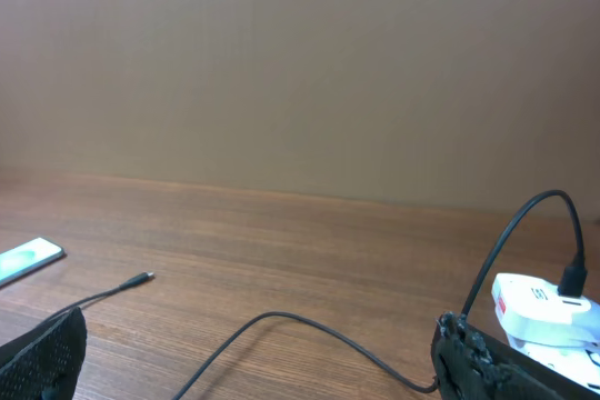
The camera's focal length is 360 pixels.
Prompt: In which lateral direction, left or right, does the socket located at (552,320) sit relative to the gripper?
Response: For the socket located at (552,320), it's right.

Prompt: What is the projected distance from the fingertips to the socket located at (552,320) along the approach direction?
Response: Around 14.7 cm to go.

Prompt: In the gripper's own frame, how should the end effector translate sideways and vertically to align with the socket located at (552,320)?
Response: You'd move 23.1 cm right and 13.4 cm down.

